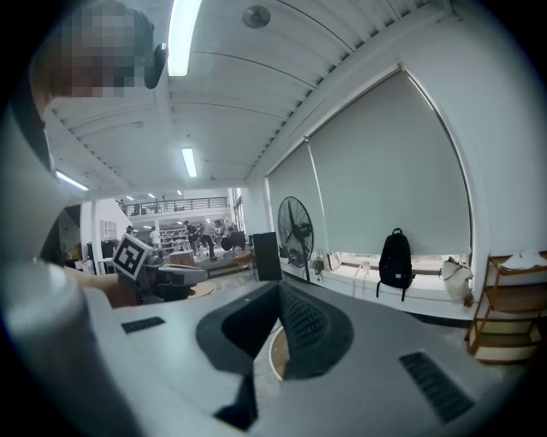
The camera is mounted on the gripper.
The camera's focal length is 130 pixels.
* **point (369, 166) distance from viewpoint (feet):** 4.0
* **more distant of point (186, 199) / point (198, 132):** point (186, 199)
* **depth to point (270, 264) (feet):** 6.7
* **distant one of point (193, 247), point (291, 229):** point (193, 247)
* **range point (198, 132) to point (223, 169) (feet):** 5.1
